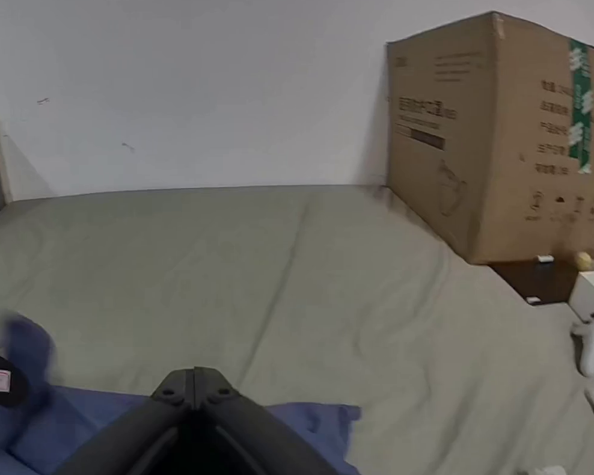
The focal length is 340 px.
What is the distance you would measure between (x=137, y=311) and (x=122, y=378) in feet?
0.471

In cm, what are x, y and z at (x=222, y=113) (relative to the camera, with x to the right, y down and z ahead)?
(-23.4, -41.5, 107.1)

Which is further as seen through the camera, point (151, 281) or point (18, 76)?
point (18, 76)

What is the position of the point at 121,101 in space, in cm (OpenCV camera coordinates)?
(-58.2, -47.9, 100.3)

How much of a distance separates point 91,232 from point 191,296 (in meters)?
0.424

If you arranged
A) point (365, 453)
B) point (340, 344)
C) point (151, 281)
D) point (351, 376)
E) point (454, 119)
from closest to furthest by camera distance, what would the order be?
point (365, 453), point (351, 376), point (340, 344), point (151, 281), point (454, 119)

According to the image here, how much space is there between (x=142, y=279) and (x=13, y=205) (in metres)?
0.946

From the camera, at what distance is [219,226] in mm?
806

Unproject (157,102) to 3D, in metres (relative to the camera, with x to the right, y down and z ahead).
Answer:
(-0.449, -0.464, 1.026)

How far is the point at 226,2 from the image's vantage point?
925mm

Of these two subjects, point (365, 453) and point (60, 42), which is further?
point (60, 42)

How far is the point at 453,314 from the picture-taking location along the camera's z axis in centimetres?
51.9

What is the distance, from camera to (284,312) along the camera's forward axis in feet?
1.661

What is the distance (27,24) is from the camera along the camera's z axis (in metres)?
0.815

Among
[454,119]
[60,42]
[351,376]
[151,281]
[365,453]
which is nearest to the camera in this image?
[365,453]

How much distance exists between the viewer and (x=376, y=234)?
79.9cm

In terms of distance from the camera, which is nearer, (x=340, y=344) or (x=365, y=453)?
(x=365, y=453)

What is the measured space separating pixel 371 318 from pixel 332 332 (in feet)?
0.236

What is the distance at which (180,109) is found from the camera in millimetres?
1048

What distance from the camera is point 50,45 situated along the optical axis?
0.871 metres

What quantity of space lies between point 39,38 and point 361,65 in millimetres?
1158

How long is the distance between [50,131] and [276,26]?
91.2 centimetres

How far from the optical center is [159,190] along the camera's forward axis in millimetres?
1128
